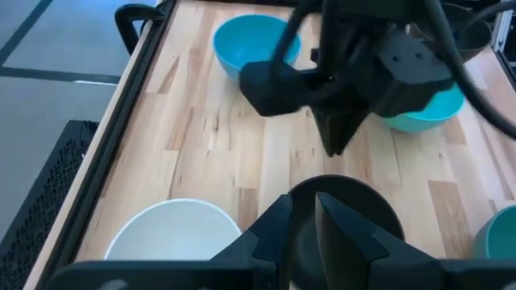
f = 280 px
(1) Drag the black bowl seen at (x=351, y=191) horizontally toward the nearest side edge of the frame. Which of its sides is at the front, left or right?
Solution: right
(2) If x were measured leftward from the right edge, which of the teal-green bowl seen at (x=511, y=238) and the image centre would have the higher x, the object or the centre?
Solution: the centre
